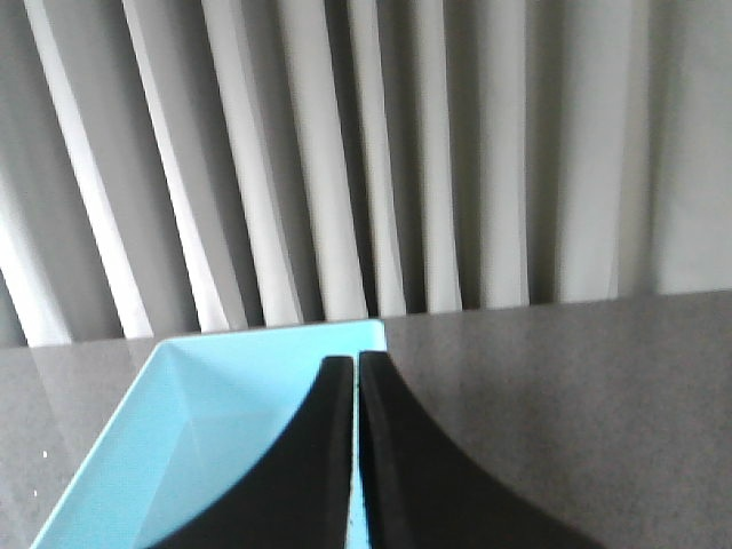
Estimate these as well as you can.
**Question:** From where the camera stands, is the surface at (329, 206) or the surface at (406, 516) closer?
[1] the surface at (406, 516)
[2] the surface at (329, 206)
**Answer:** [1]

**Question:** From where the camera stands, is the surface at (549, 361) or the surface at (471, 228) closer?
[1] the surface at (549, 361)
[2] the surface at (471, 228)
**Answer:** [1]

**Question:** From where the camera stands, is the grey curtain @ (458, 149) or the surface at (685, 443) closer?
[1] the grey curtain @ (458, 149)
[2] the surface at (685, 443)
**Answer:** [2]

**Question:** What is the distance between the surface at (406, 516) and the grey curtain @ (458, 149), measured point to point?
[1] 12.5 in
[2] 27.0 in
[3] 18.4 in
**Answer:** [2]

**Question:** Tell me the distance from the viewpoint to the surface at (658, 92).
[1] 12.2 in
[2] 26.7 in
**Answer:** [2]

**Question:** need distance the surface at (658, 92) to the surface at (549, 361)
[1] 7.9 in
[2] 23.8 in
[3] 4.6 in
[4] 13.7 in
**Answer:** [4]

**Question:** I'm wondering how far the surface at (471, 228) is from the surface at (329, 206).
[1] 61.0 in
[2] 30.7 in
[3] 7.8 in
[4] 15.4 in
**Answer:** [3]

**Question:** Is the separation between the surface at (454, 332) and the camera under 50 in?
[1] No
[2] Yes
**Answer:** [2]

